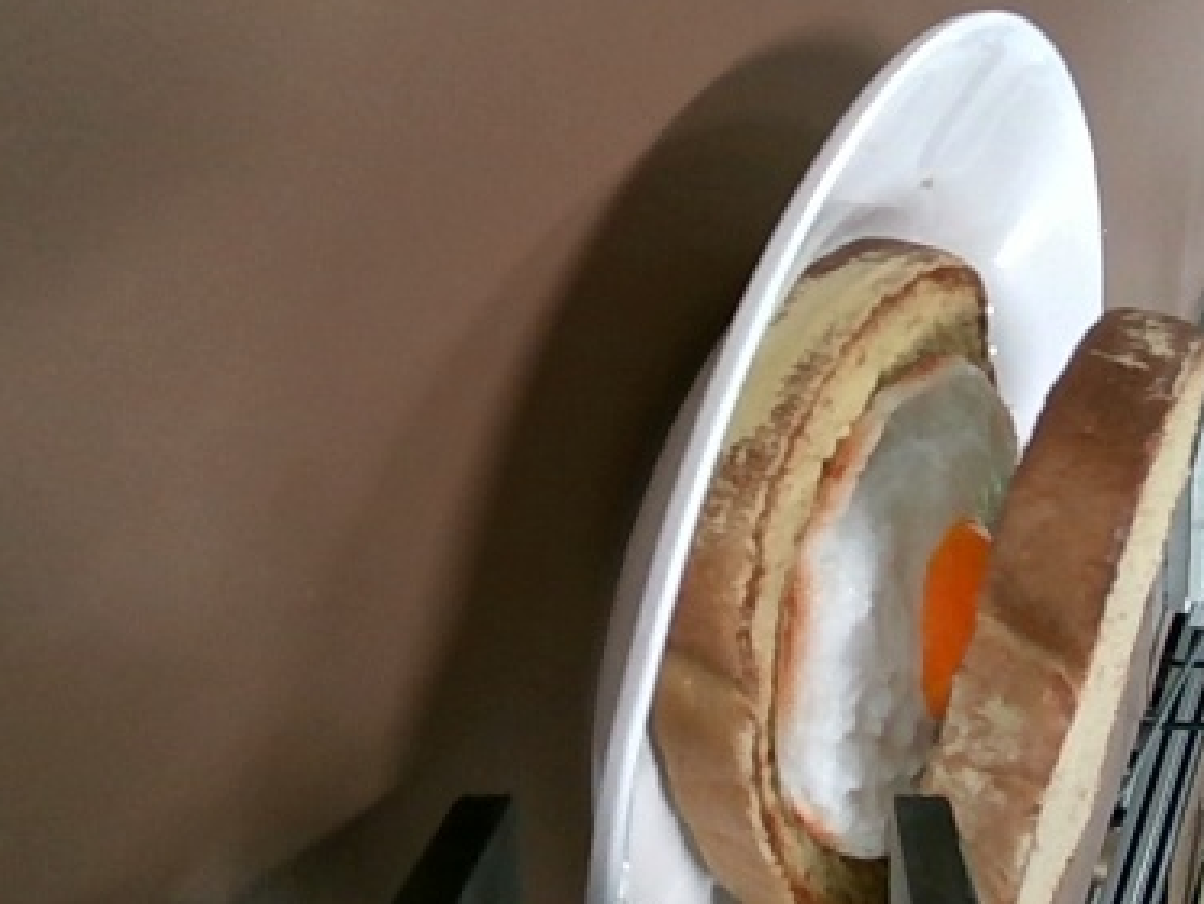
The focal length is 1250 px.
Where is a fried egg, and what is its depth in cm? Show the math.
Pixel: (889, 569)
Opposite edges: (820, 836), (946, 359)
Size in pixels = sqrt((946 - 820)**2 + (836 - 359)**2) = 493 px
Real size ~ 8.5 cm
Depth = focal length * real size / size in pixels = 1250 * 8.5 / 493 = 21.6 cm
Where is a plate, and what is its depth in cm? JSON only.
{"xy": [960, 150], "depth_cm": 22.6}
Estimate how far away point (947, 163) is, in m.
0.226
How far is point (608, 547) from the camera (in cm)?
18.6
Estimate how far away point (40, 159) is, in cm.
9.9
